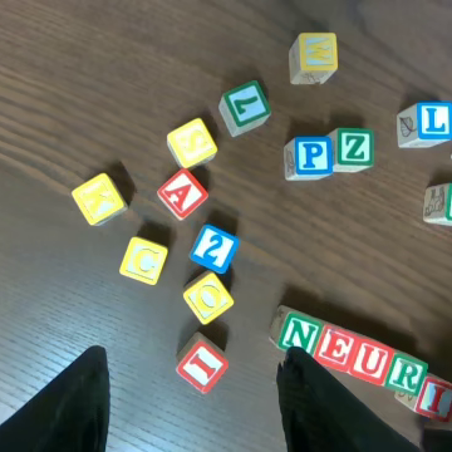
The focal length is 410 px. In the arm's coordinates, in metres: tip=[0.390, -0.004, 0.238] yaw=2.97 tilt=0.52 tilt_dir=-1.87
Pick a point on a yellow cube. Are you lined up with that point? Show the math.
Yellow cube: pixel (206, 295)
Spot straight below the gripper: (168, 283)
Gap right in the picture ≈ 0.028 m
Gap up in the picture ≈ -0.006 m
Picture right, in the arm's axes = (cos(yaw), sin(yaw)) = (cos(2.97), sin(2.97)) = (-0.985, 0.171)
Picture up, in the arm's axes = (-sin(yaw), cos(yaw)) = (-0.171, -0.985)
Move = gap right · picture right + gap up · picture up = 0.028 · (-0.985, 0.171) + (-0.006) · (-0.171, -0.985) = (-0.027, 0.011) m
Target = tip + move = (0.390, -0.004) + (-0.027, 0.011) = (0.363, 0.007) m
Length of the move = √((-0.027)² + 0.011²) = 0.029 m
Lined up (within 0.02 m)? 0.029 ≥ 0.02, so no
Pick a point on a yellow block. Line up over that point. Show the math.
Yellow block: pixel (97, 196)
Spot straight below the gripper: (168, 283)
Gap right in the picture ≈ -0.055 m
Gap up in the picture ≈ 0.068 m
Picture right, in the arm's axes = (cos(yaw), sin(yaw)) = (cos(2.97), sin(2.97)) = (-0.985, 0.171)
Picture up, in the arm's axes = (-sin(yaw), cos(yaw)) = (-0.171, -0.985)
Move = gap right · picture right + gap up · picture up = -0.055 · (-0.985, 0.171) + 0.068 · (-0.171, -0.985) = (0.043, -0.076) m
Target = tip + move = (0.390, -0.004) + (0.043, -0.076) = (0.433, -0.080) m
Length of the move = √(0.043² + (-0.076)²) = 0.087 m
Lined up to begin with (within 0.02 m)? 0.087 ≥ 0.02, so no
